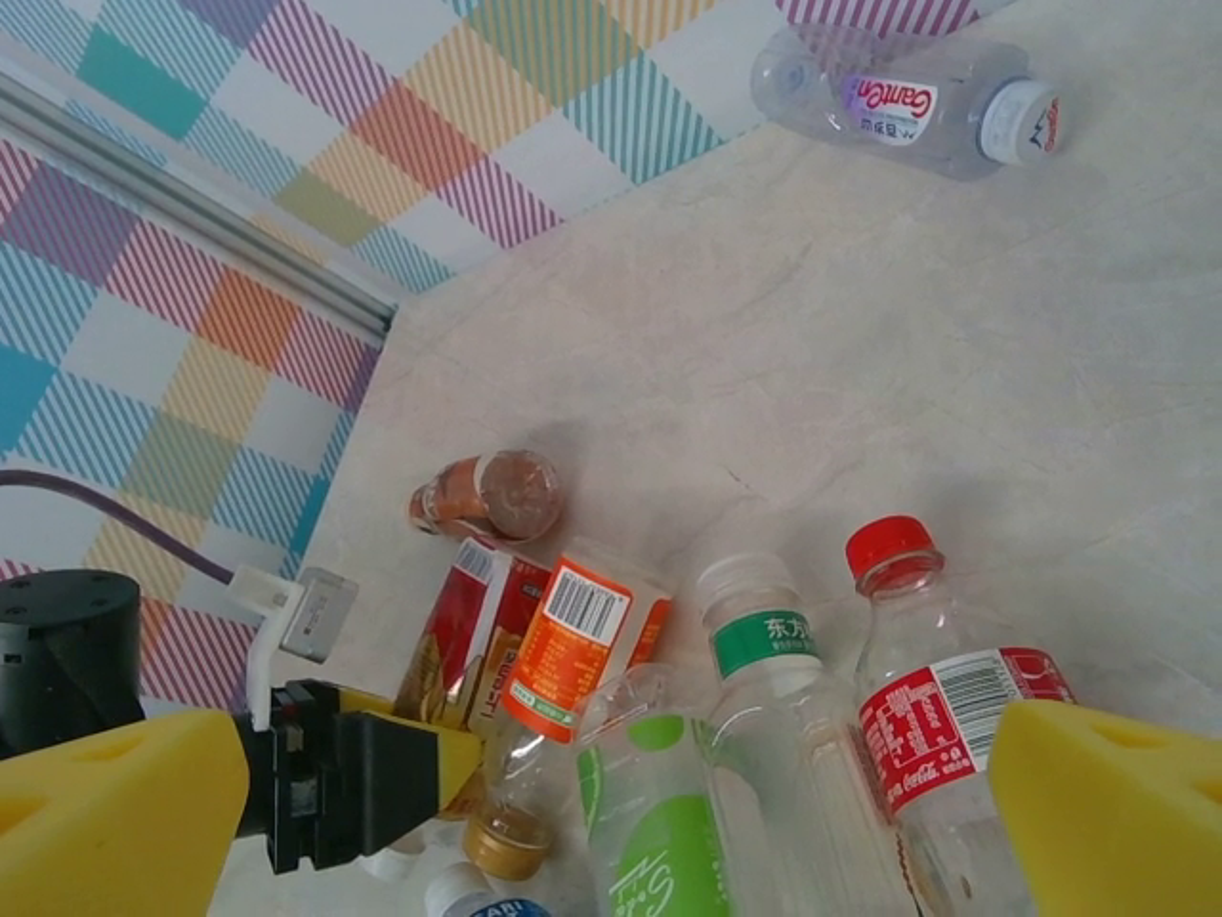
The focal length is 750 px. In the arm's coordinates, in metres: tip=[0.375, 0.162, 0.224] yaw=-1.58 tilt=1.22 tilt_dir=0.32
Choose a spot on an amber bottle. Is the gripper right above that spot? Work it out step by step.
Amber bottle: at (487, 501)
Where the gripper would land: (1094, 890)
Offset right in the image: about -0.228 m
Offset up in the image: about 0.210 m
Image right, in the arm's axes = (cos(yaw), sin(yaw)) = (cos(-1.58), sin(-1.58)) = (-0.009, -1.000)
Image up, in the arm's axes = (-sin(yaw), cos(yaw)) = (1.000, -0.009)
Move = offset right * image right + offset up * image up = -0.228 * (-0.009, -1.000) + 0.210 * (1.000, -0.009) = (0.212, 0.226) m
Goal = tip + move = (0.375, 0.162) + (0.212, 0.226) = (0.587, 0.388) m
Distance to move = sqrt(0.212^2 + 0.226^2) = 0.310 m
Lined up (within 0.02 m)? 0.310 >= 0.02, so no
